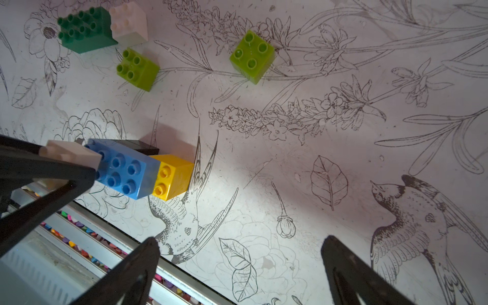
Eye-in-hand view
Prompt: Is the gripper going to be short of the long blue brick at x=127, y=169 even after moving 0.093 m in the direction it points? Reply YES or NO.
Response: NO

Prompt: Checking alignment with the white brick at x=127, y=15: does the arm go left or right? Tell me briefly.
Response: Hmm, left.

Prompt: Suppose you drive the end effector forward by 0.2 m. Would you still come up short of the lime lego brick at x=253, y=55? Reply YES or NO.
Response: NO

